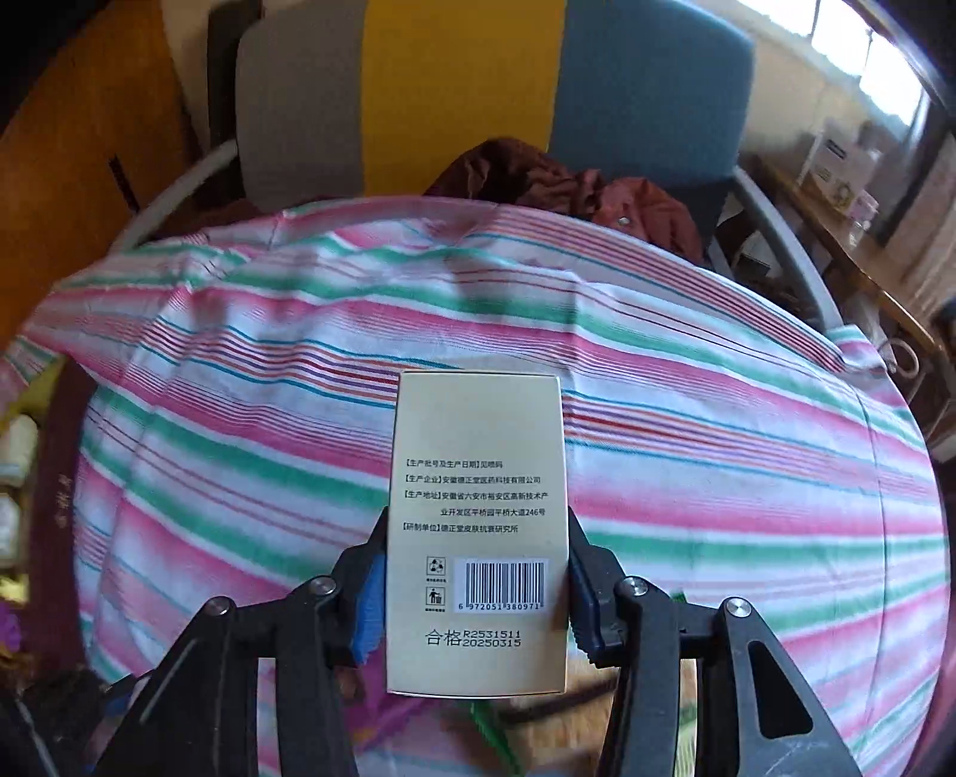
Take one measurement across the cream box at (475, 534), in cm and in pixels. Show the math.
Real size ≈ 4.5 cm
Opposite edges: (386, 533), (568, 536)
Size in pixels = √((568 − 386)² + (536 − 533)²) = 182 px
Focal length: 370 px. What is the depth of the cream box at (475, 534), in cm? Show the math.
Depth = focal length × real size ÷ size in pixels = 370 × 4.5 ÷ 182 = 9.1 cm
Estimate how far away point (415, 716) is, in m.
0.126
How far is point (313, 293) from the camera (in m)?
0.235
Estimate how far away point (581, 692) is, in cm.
11.6
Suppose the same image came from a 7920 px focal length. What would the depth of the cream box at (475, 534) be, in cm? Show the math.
Depth = focal length × real size ÷ size in pixels = 7920 × 4.5 ÷ 182 = 195.8 cm
